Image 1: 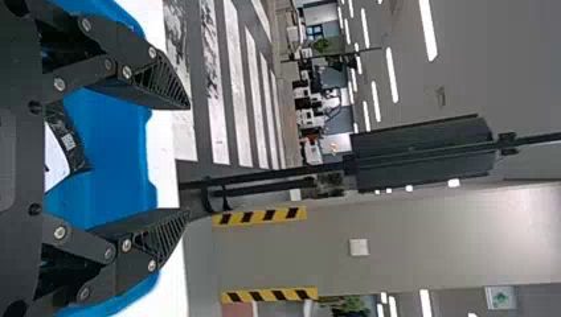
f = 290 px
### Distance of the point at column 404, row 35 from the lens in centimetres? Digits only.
538

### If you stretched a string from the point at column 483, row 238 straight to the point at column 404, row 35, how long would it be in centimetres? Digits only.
449

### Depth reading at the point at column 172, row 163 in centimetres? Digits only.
53

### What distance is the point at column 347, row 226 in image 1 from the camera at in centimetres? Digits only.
223

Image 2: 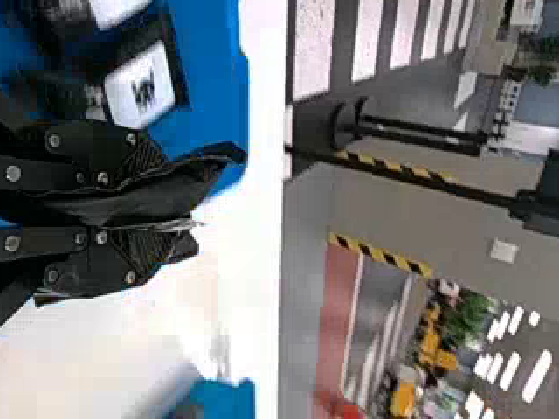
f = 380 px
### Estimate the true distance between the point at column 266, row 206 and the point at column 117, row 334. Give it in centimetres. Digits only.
27

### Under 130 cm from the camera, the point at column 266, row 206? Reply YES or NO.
YES.

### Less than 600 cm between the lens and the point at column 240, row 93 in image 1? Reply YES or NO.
YES.

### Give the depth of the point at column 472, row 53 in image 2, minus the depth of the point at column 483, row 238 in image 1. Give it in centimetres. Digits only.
380

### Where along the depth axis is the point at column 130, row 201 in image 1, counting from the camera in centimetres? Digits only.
33

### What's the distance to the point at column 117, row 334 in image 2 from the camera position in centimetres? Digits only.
40

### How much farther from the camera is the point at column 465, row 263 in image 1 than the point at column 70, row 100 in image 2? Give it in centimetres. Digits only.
180

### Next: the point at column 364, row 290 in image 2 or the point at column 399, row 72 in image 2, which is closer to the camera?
point at column 399, row 72 in image 2

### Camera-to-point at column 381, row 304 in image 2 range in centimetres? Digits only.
530

